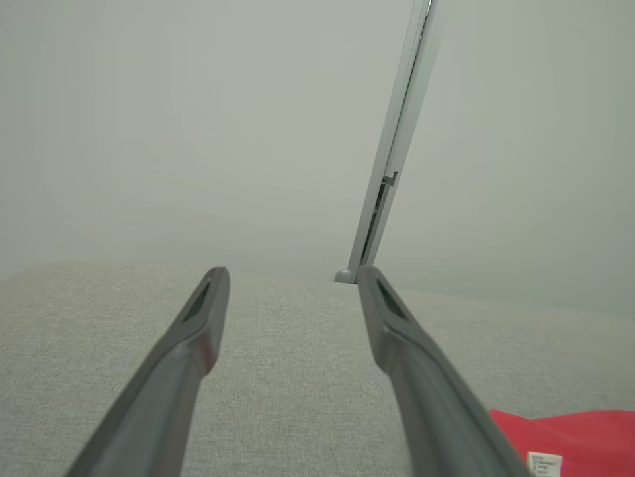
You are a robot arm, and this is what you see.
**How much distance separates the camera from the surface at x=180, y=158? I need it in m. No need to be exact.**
0.68 metres

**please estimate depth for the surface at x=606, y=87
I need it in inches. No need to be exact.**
28 inches

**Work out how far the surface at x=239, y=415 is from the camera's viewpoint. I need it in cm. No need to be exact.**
24 centimetres

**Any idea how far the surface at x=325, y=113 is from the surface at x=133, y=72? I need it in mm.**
387 millimetres

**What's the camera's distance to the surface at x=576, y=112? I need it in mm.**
738 millimetres

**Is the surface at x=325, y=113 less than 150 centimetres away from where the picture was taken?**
Yes

